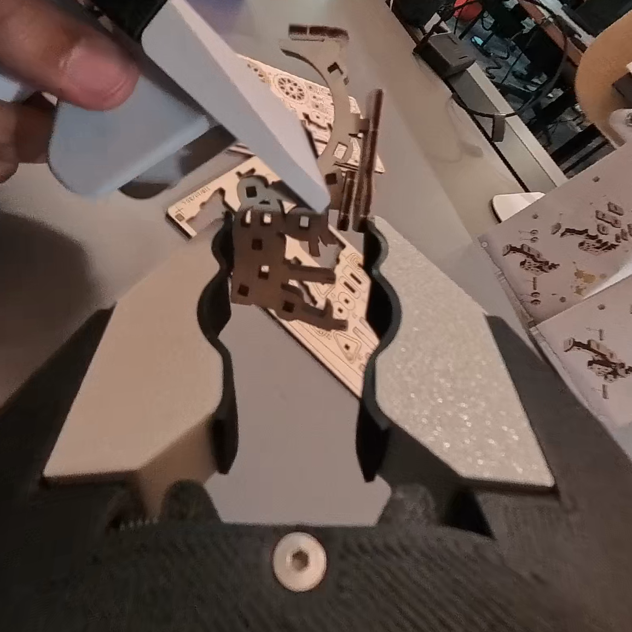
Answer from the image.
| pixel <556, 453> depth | 7.0 cm |
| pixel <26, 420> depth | 7.1 cm |
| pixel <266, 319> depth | 23.4 cm |
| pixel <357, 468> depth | 22.6 cm |
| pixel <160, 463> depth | 6.7 cm |
